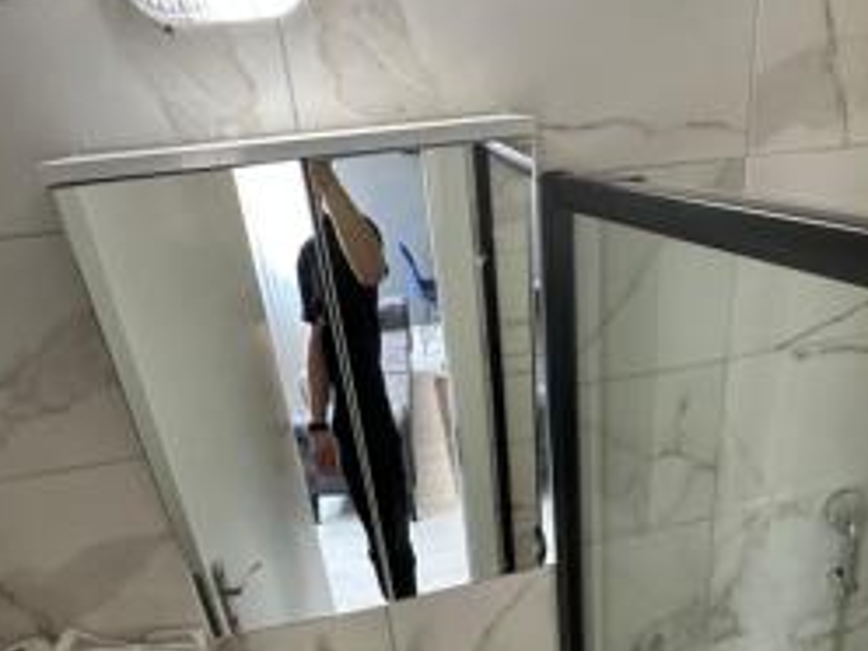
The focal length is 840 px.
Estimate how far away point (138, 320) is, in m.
0.940
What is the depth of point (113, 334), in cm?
92.0
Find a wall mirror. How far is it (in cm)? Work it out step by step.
Position in the image: (327, 355)
Edges: (229, 145), (435, 589)
Size in pixels = √((435 - 229)² + (589 - 145)²) = 489 px
Physical size ≈ 59.2 cm
Distance from the camera = focal length · physical size / size in pixels = 840 · 59.2 / 489 = 101.7 cm
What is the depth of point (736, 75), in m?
1.011
